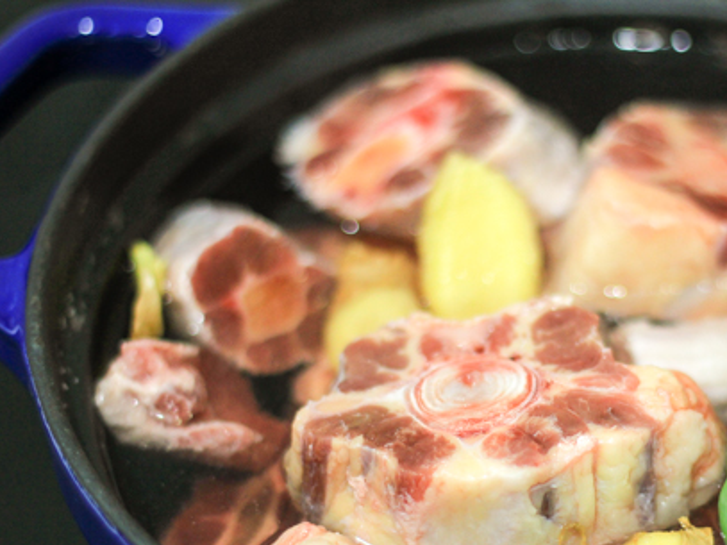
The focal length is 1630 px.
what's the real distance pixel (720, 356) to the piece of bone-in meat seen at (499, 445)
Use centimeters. around 7.2 cm
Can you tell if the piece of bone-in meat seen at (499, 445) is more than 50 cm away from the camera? no
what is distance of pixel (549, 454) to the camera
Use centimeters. around 33.9 cm
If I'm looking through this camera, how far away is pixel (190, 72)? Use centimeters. around 42.9 cm
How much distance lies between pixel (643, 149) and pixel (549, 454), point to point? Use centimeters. around 12.4 cm
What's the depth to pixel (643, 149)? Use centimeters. around 43.2 cm
